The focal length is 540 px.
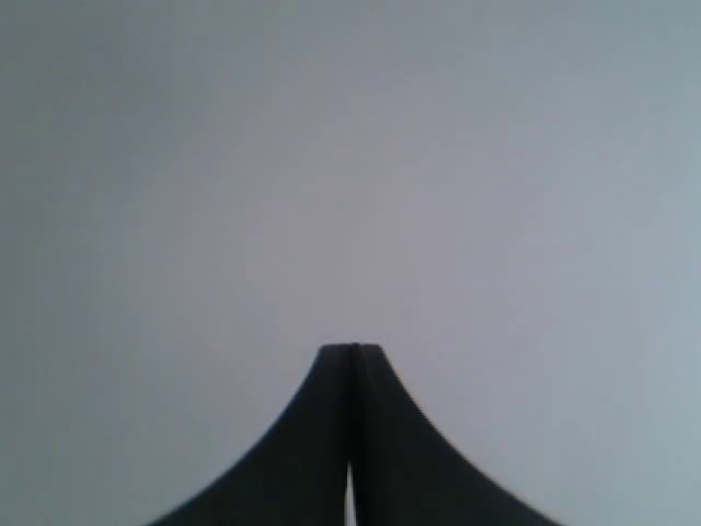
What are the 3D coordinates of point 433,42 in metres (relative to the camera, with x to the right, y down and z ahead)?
(0.056, -0.130, 0.360)

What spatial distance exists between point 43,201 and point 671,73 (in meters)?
0.423

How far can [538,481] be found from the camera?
34.6cm

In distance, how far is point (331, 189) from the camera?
35.6 centimetres

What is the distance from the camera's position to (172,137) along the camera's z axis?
36.0 cm

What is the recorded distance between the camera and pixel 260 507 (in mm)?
61

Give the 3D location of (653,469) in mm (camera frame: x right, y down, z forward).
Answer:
(194, 147, 346)

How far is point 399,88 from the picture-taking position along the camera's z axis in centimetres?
35.9

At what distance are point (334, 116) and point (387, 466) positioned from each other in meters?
0.308

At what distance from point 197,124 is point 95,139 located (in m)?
0.067

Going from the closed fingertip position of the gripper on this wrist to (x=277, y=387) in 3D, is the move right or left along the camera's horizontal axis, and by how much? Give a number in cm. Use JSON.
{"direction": "left", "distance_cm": 4.8}

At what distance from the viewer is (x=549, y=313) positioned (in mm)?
351

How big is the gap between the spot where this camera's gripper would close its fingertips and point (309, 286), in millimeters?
235

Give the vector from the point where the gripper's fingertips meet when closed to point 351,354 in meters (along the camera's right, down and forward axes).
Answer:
(-0.001, -0.009, -0.012)

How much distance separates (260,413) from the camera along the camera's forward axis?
349 millimetres

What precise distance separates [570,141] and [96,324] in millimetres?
332

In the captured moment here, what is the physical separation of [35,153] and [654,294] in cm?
41.5

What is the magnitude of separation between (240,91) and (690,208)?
1.000 ft

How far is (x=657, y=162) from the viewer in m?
0.357

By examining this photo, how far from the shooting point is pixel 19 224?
1.177 ft

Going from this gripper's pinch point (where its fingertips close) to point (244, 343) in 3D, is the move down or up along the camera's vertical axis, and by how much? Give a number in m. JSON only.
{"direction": "down", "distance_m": 0.036}

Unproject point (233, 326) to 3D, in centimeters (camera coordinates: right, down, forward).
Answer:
(-7.5, 5.7, 35.3)
